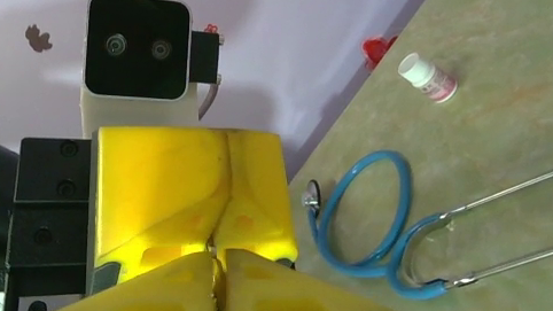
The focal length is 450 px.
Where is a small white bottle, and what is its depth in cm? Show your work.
Position in the image: (420, 72)
Endpoints: (402, 60), (453, 96)
Size in pixels = sqrt((453 - 402)^2 + (96 - 60)^2) = 62 px
True size: about 5.8 cm
Distance = focal length * true size / size in pixels = 450 * 5.8 / 62 = 42.1 cm
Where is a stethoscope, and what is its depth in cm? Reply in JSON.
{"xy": [397, 246], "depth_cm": 37.0}
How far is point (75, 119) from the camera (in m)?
0.670
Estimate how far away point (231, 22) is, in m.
0.656
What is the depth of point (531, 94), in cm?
34.6
